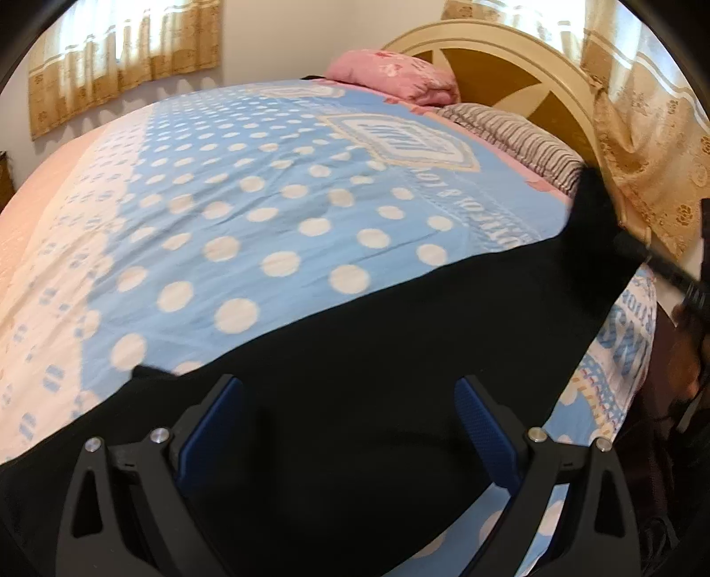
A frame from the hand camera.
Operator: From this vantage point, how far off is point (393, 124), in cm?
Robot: Approx. 54.2 cm
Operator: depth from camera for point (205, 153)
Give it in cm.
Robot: Approx. 34.0 cm
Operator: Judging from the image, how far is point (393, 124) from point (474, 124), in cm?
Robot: Approx. 38.2 cm
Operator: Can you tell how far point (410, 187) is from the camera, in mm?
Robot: Approx. 334 mm
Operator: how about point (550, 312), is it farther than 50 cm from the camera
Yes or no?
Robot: No
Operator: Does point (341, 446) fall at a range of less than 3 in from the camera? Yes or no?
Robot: No
